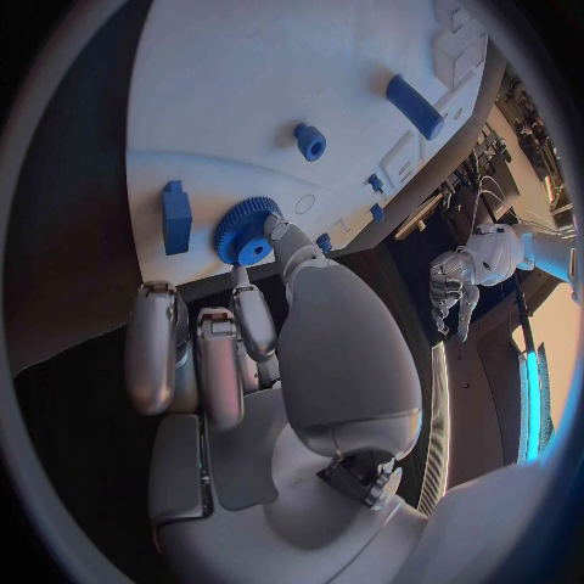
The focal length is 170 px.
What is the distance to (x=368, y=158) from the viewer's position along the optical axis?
0.442 ft

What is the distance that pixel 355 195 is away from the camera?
0.624ft

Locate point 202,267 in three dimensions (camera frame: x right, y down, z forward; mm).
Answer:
(-79, -19, 141)

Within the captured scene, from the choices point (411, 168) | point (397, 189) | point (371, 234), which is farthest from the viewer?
point (371, 234)

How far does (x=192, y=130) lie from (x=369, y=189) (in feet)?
0.724

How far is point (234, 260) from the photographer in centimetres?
13.7

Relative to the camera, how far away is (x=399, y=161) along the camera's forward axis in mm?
149

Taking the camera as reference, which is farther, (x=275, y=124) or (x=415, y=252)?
(x=415, y=252)

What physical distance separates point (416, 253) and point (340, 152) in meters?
2.642

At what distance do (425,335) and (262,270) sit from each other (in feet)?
9.288

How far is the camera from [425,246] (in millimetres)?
1806

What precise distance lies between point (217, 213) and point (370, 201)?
0.235m

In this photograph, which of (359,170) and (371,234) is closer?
(359,170)

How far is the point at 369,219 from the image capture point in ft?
1.008

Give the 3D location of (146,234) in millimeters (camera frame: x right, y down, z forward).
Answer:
(-87, -29, 77)

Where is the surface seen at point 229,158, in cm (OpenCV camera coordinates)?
(-2.7, -5.0, 6.4)

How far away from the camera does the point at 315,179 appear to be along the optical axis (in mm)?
111

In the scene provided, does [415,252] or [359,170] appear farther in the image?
[415,252]

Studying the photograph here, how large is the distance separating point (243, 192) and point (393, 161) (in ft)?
0.569

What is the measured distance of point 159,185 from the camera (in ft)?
0.204

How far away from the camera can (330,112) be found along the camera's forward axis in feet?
0.218

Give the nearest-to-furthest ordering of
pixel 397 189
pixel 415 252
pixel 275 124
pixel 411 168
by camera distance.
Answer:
pixel 275 124
pixel 411 168
pixel 397 189
pixel 415 252

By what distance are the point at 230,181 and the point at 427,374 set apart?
2397mm
